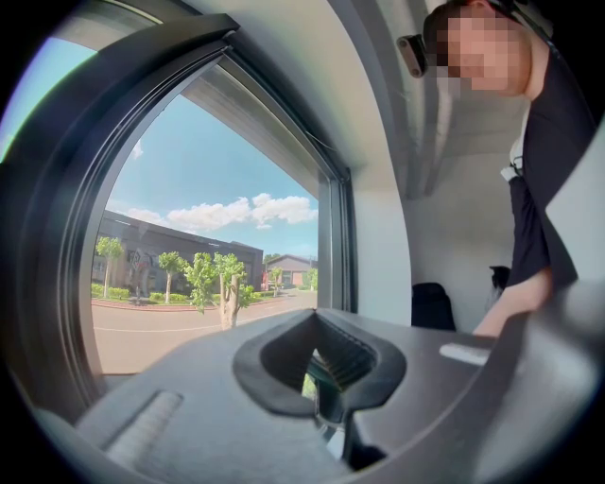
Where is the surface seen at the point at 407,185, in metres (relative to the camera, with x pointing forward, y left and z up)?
(1.145, -0.954, 0.527)

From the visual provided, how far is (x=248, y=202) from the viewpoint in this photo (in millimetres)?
438

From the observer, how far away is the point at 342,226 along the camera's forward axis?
65.8cm

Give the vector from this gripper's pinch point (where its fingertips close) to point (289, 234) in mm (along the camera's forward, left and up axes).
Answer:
(464, 82, 77)

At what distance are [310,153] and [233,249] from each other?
48.5cm

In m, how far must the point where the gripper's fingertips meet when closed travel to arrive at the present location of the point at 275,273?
0.414

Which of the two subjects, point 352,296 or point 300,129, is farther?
point 352,296

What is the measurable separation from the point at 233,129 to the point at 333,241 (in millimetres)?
597

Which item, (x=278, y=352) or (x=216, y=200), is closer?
(x=278, y=352)

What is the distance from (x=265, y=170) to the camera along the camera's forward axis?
492mm

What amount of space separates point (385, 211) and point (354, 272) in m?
0.328

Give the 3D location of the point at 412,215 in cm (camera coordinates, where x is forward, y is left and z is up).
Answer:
(133.1, -113.7, 28.0)

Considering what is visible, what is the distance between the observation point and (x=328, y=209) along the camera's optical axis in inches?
28.01

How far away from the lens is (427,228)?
123.6 centimetres

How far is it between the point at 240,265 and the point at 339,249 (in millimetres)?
422

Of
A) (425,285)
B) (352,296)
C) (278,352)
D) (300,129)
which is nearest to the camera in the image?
(278,352)

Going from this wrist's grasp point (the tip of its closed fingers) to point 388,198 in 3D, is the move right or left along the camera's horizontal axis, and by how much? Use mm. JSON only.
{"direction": "right", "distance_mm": 384}

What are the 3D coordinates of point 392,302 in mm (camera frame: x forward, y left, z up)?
(534, -366, -265)

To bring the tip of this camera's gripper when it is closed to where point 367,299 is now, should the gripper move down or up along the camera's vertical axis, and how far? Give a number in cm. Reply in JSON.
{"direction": "down", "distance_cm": 21.2}

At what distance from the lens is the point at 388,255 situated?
583 millimetres

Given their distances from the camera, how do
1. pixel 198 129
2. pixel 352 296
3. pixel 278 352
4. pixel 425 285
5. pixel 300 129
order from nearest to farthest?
1. pixel 278 352
2. pixel 198 129
3. pixel 300 129
4. pixel 352 296
5. pixel 425 285

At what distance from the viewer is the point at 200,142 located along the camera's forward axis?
0.296 metres

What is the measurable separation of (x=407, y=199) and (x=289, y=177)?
4.736 feet

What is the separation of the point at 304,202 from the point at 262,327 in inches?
24.83

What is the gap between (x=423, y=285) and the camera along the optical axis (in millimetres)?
913

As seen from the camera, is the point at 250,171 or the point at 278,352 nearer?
the point at 278,352

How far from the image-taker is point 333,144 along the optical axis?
0.609 metres
